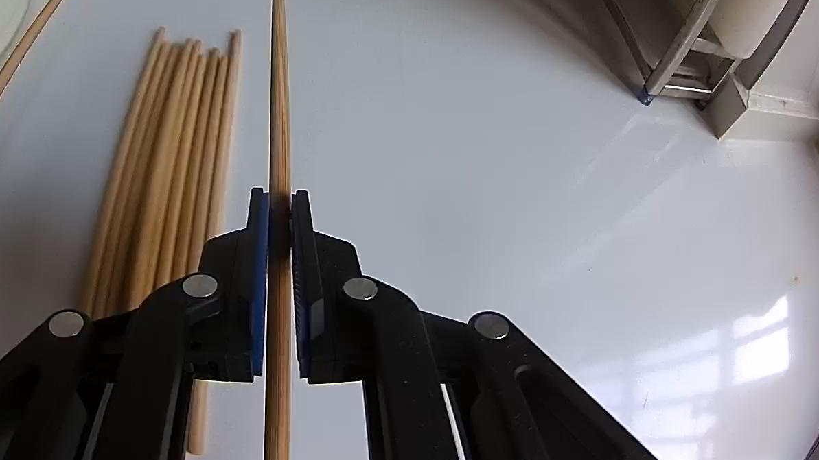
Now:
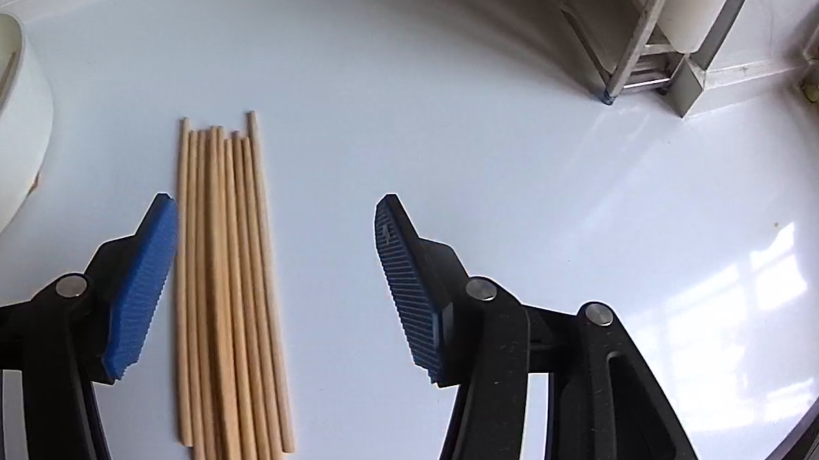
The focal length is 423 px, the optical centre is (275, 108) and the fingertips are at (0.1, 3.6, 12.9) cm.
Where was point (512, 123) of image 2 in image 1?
[534, 103]
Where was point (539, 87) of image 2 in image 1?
[572, 70]
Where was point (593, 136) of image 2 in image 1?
[621, 141]
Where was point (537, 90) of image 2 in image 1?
[569, 73]
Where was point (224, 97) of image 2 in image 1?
[214, 13]
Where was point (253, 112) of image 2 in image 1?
[240, 32]
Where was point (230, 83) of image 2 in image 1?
[225, 0]
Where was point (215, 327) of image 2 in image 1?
[134, 270]
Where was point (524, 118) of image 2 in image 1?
[548, 101]
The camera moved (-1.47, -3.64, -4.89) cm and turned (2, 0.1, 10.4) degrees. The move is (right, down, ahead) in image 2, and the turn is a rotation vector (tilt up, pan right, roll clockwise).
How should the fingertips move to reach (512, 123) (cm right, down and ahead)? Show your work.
Match in image 1: (534, 103)
Lens distortion: too large to triangulate
Estimated depth ≈ 26.8 cm
Right of the camera ≈ 16.9 cm
Down from the camera ≈ 1.0 cm
Offset = (right, down, depth) - fingertips = (16.9, 1.0, 26.8) - (0.1, 3.6, 12.9) = (16.8, -2.6, 13.9) cm
Between the fingers? no
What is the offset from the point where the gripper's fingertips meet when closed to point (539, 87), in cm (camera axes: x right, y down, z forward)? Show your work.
Match in image 1: (572, 70)
Lens distortion: too large to triangulate
Estimated depth ≈ 28.0 cm
Right of the camera ≈ 20.3 cm
Down from the camera ≈ -1.6 cm
Offset = (right, down, depth) - fingertips = (20.3, -1.6, 28.0) - (0.1, 3.6, 12.9) = (20.2, -5.2, 15.1) cm
Between the fingers? no
